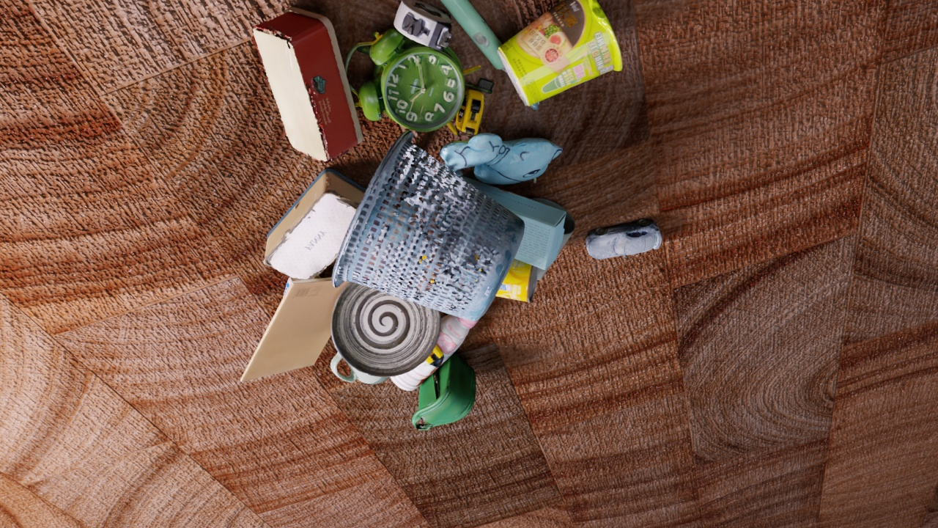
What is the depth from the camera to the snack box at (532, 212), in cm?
96.7
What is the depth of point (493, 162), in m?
0.914
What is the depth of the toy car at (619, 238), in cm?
109.5
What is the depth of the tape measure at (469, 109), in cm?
88.8
